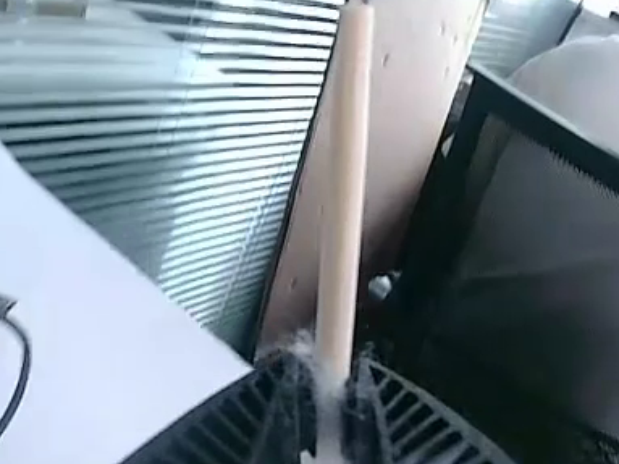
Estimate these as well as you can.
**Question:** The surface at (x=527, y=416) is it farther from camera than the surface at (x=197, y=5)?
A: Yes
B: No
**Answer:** B

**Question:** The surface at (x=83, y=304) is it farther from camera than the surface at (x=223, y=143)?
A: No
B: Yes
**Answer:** A

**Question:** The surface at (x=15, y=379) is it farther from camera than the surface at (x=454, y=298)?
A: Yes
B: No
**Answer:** B

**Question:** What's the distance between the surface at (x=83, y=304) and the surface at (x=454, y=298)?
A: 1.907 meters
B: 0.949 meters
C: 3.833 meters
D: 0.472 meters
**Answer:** D

